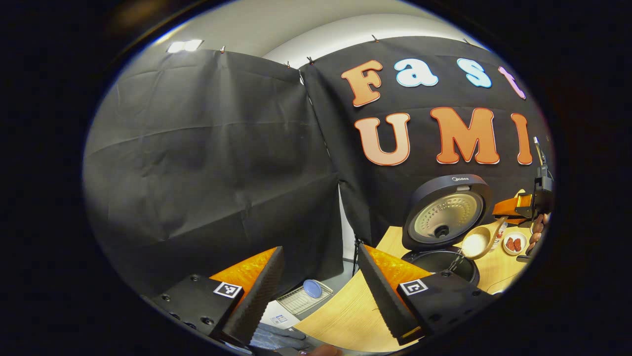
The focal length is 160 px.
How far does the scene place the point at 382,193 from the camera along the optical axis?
92.6 centimetres

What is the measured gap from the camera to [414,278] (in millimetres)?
69

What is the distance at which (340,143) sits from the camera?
1.042m

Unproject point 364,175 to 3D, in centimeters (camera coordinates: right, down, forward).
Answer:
(31.4, -3.1, 100.7)

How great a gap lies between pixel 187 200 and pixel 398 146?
0.985 meters

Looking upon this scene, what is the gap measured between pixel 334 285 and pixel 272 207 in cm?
115.7

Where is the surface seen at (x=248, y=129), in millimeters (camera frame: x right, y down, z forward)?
(-307, -255, 620)

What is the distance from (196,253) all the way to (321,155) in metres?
0.938

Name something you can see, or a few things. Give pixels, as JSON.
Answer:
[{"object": "wooden spoon", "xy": [481, 241]}, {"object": "black rice cooker", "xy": [441, 261]}, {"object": "wooden table", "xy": [345, 316]}]

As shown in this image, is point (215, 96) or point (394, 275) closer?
point (394, 275)

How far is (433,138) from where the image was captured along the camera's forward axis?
594mm

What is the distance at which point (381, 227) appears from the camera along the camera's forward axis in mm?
1033

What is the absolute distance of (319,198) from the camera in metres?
0.958

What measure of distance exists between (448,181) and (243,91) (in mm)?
884

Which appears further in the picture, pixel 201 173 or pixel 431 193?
pixel 201 173

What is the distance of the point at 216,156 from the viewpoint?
1.626 ft

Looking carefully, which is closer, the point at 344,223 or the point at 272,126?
the point at 272,126

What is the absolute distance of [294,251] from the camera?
0.814 m
